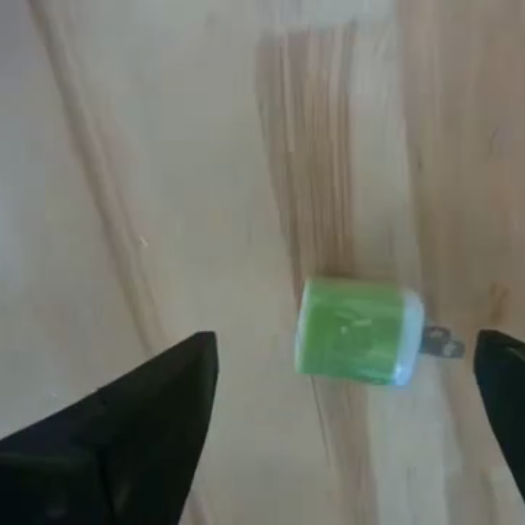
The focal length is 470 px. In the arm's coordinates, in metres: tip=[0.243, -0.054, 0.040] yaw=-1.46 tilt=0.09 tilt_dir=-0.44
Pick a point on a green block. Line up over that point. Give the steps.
Green block: at (358, 334)
Spot straight below the gripper: (333, 296)
Gap right in the picture ≈ 0.008 m
Gap up in the picture ≈ -0.012 m
Picture right, in the arm's axes = (cos(yaw), sin(yaw)) = (cos(-1.46), sin(-1.46)) = (0.111, -0.994)
Picture up, in the arm's axes = (-sin(yaw), cos(yaw)) = (0.994, 0.111)
Move = gap right × picture right + gap up × picture up = 0.008 × (0.111, -0.994) + (-0.012) × (0.994, 0.111) = (-0.011, -0.009) m
Target = tip + move = (0.243, -0.054) + (-0.011, -0.009) = (0.232, -0.063) m
Distance to move = √((-0.011)² + (-0.009)²) = 0.014 m
Lined up to begin with (within 0.02 m)? 0.014 < 0.02, so yes
